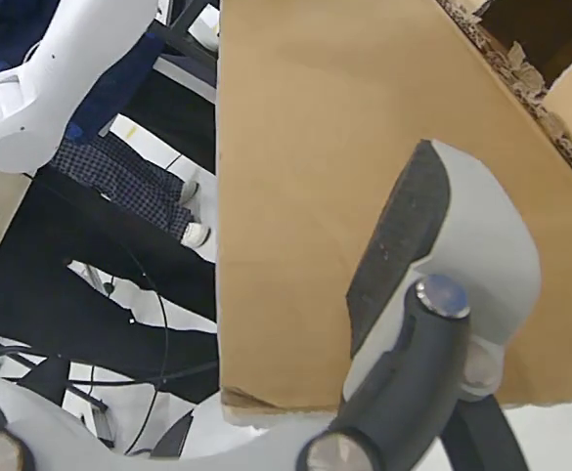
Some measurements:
From where the picture was taken, the point at (40, 277) is about 87 cm away.
In the comparison between the point at (36, 293) and the point at (436, 348), the closer to the camera is the point at (436, 348).
The point at (70, 78) appears at a camera distance of 46 cm.
